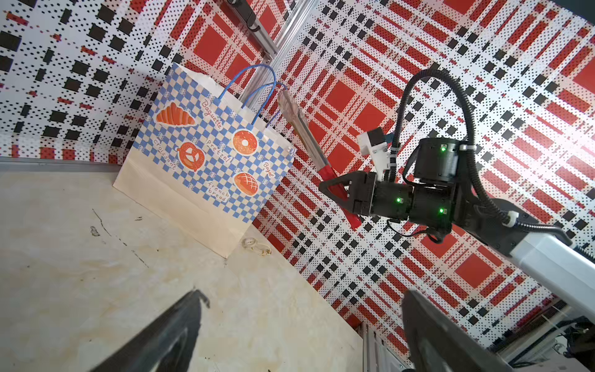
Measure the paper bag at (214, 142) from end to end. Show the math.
Physical span ≈ 30.9 cm
Endpoints: (167, 216), (241, 102)
Apparent span = √((241 − 167)² + (216 − 102)²) = 136 px
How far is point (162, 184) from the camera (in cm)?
42.9
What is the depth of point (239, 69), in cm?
63.6
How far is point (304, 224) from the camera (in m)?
0.70
